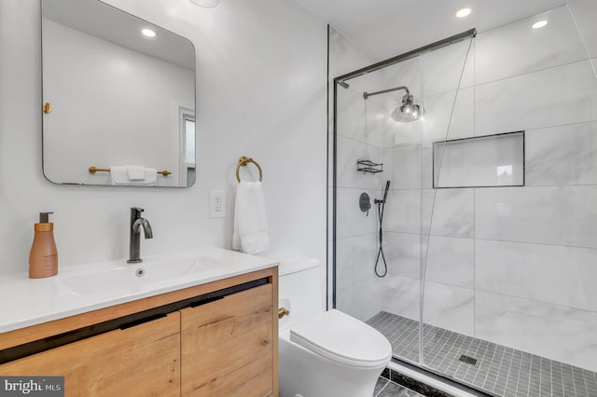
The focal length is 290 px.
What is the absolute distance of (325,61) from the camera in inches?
87.7

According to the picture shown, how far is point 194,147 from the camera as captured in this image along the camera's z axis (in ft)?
4.62

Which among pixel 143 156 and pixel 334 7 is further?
pixel 334 7

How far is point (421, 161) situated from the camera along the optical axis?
212 cm

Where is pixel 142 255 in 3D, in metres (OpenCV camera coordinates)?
(-0.67, 0.25, 1.24)

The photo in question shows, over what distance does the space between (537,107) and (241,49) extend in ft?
6.79

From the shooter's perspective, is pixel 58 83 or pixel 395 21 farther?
pixel 395 21

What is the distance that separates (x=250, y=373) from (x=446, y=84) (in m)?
2.14

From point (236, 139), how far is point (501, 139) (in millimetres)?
1989

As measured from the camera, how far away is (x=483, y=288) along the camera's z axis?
2250mm

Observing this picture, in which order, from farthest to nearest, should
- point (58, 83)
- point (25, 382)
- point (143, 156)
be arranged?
1. point (143, 156)
2. point (58, 83)
3. point (25, 382)

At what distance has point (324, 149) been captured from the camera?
2.23m

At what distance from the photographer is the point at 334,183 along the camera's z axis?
2.31 metres

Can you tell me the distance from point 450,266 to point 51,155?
2.62 metres

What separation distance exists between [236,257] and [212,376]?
0.45 meters

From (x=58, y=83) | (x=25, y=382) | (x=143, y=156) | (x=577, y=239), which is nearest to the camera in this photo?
(x=25, y=382)

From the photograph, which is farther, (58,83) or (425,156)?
(425,156)

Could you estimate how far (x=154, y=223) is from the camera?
4.21 feet

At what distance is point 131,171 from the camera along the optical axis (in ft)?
3.97

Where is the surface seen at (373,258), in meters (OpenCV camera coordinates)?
(0.65, 0.52, 2.51)

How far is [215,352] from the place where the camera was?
0.94 meters

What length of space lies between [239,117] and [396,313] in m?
2.01

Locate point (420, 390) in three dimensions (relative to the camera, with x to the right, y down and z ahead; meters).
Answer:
(0.73, 1.15, 1.73)
